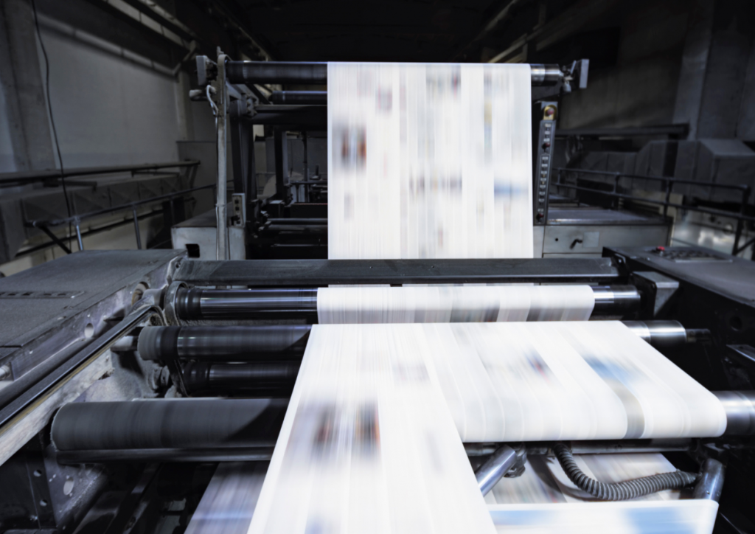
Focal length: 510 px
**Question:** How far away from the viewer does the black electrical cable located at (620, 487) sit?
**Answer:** I'd estimate 3.7 feet.

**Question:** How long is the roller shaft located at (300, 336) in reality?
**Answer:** It's about 4.8 feet long.

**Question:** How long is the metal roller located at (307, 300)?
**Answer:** It comes to about 4.5 feet.

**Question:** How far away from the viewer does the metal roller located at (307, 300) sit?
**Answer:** Depth: 4.8 feet.

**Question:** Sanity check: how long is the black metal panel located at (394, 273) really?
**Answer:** Maybe 4.6 feet.

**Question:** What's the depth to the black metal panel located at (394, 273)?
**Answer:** Looks like 5.2 feet.

